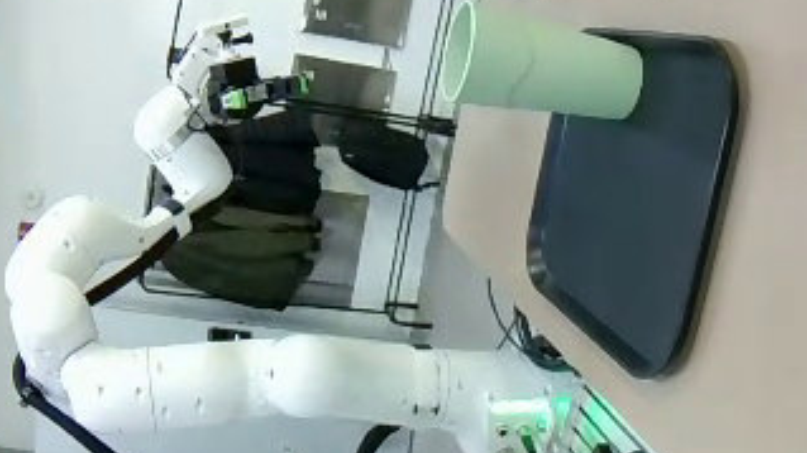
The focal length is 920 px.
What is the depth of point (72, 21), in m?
4.07
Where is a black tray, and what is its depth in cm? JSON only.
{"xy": [628, 191], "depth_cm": 78.3}
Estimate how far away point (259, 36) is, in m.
4.34
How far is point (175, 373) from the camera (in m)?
1.06
